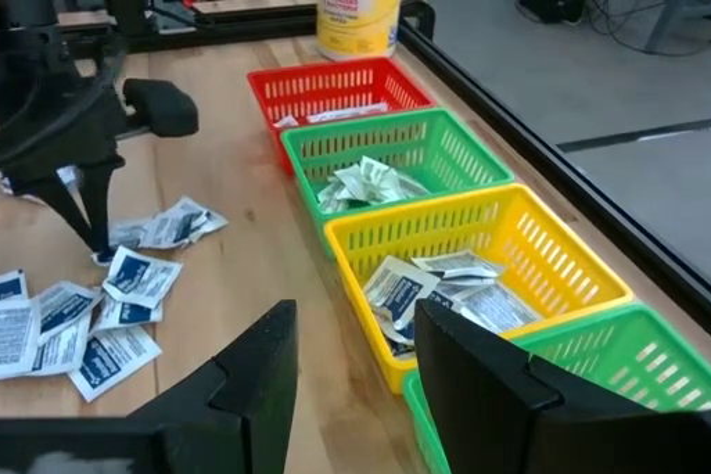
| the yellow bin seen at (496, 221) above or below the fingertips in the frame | Above |
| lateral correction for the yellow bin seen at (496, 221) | Right |
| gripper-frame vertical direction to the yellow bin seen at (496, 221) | Down |
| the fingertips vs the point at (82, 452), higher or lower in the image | Higher |
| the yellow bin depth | 337 mm |
